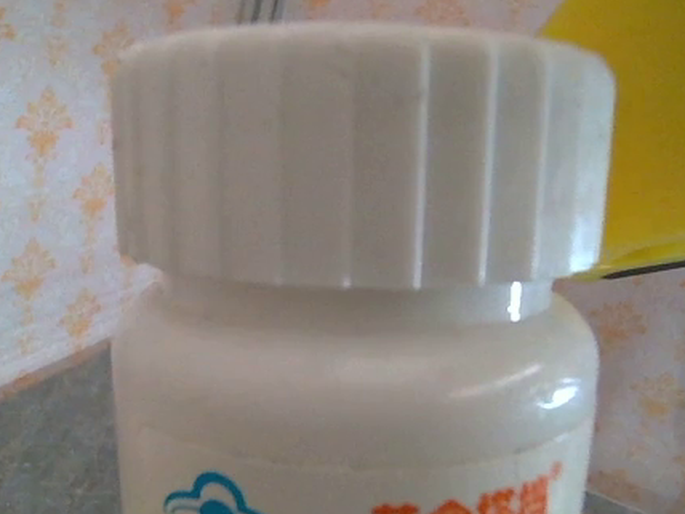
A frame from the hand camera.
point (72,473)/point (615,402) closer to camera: point (72,473)
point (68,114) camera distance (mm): 521
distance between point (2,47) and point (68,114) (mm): 84
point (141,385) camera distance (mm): 57
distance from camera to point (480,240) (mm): 52
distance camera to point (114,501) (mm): 436
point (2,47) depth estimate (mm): 443
